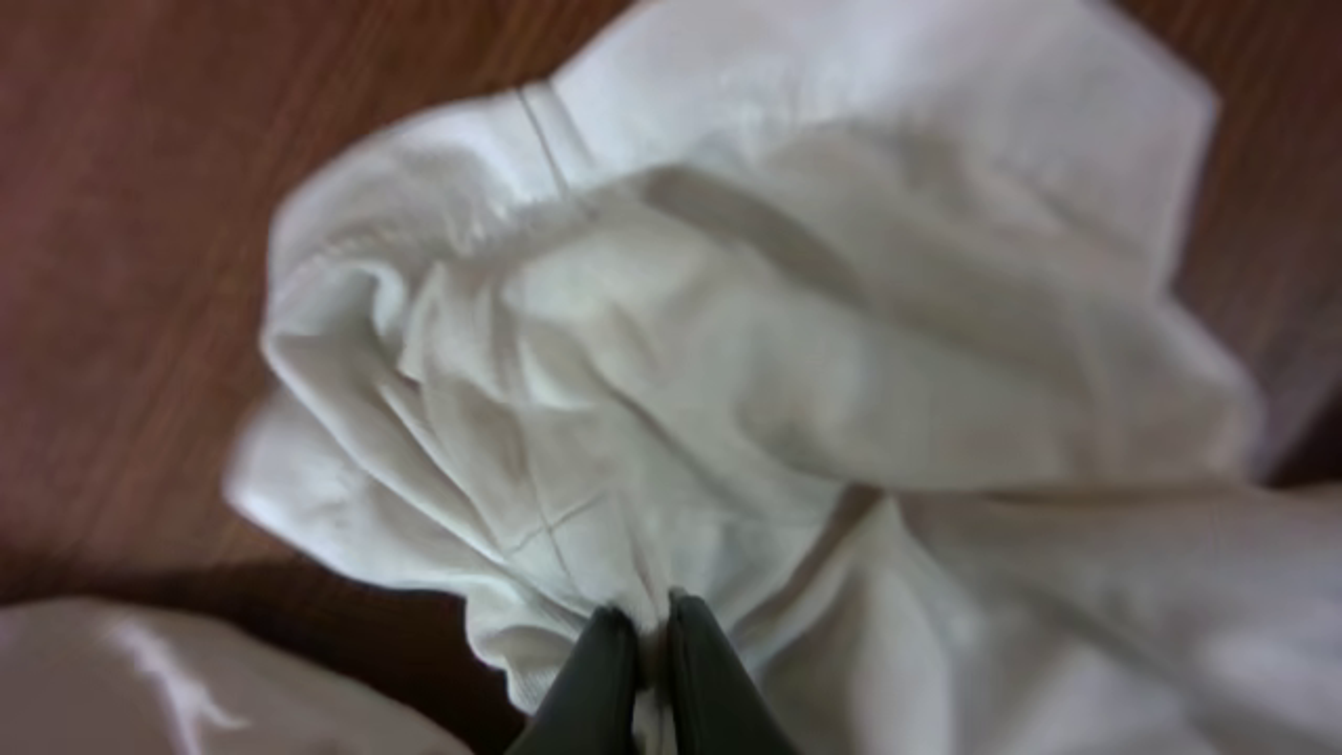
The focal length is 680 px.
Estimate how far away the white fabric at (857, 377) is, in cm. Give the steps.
Actual size ~ 14.8 cm
Edges: (279, 377), (1242, 377)
Size in the image = 1242 - 279 = 963 px
Distance from the camera = focal length * actual size / size in the image = 680 * 14.8 / 963 = 10.5 cm
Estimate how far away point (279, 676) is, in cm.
11.6
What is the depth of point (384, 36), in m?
0.12
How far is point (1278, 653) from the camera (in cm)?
9.2
